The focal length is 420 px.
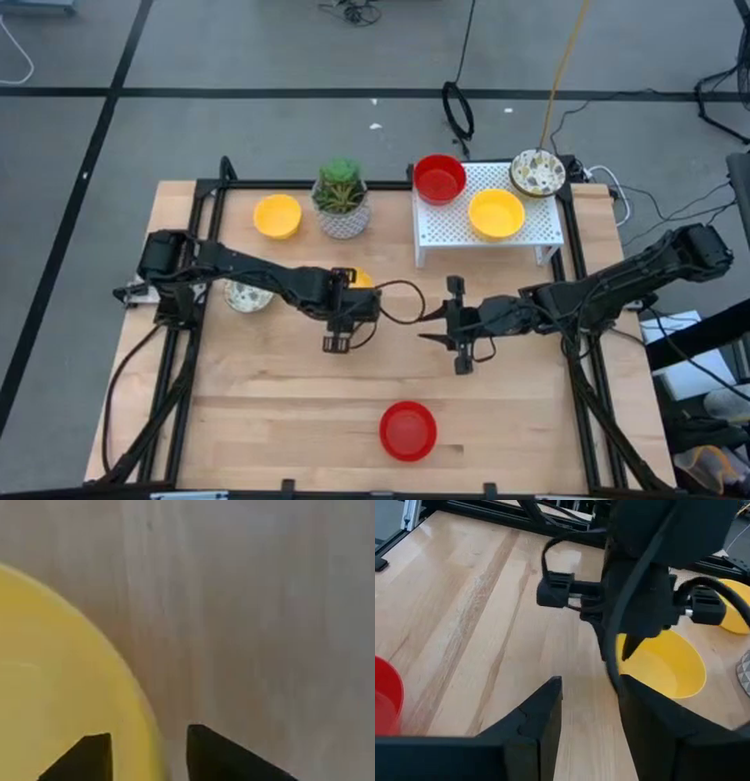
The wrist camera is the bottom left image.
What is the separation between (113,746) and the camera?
12.9 centimetres

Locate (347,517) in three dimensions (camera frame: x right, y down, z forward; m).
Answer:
(0.043, -0.034, 0.128)

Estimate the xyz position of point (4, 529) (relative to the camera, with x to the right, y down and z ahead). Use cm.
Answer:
(-5.9, -3.6, 12.8)

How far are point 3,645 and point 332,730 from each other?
10.5 cm

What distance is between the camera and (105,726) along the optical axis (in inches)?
5.08

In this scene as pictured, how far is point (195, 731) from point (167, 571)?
0.051m

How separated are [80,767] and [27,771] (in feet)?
0.216

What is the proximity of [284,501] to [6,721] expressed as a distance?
0.108 m

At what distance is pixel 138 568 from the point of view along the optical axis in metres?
0.129

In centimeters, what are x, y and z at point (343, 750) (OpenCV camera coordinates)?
(4.5, 3.3, 13.2)

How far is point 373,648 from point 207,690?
48mm

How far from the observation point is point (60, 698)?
128 mm

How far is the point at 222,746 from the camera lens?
0.092m

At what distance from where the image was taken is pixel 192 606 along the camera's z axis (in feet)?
0.425

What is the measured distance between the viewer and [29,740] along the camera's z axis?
0.129m

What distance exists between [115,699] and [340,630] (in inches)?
2.70

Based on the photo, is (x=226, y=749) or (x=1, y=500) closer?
(x=226, y=749)

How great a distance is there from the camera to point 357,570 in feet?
0.423

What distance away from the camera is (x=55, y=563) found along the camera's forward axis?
0.129 meters

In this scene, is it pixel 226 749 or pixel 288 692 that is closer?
pixel 226 749
